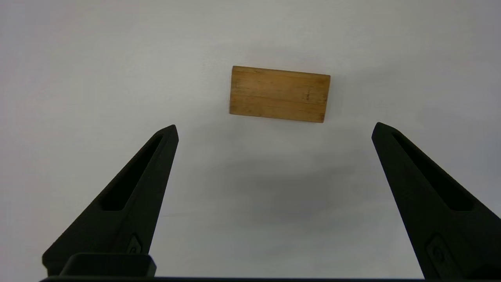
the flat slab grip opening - 33 mm
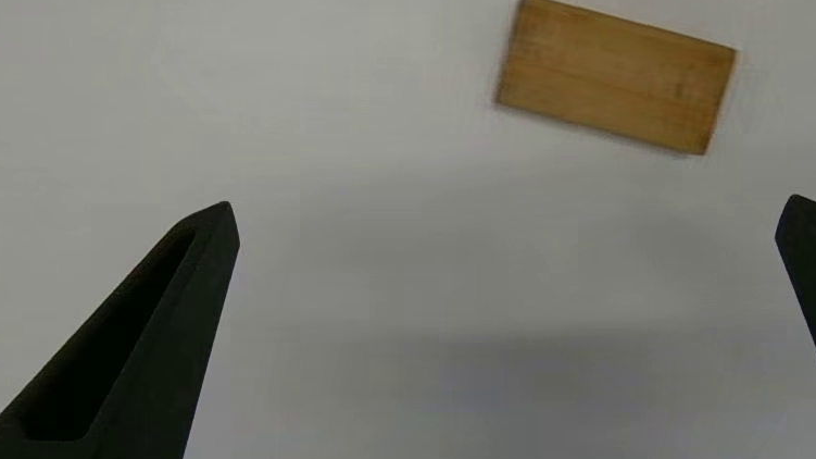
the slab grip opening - 32 mm
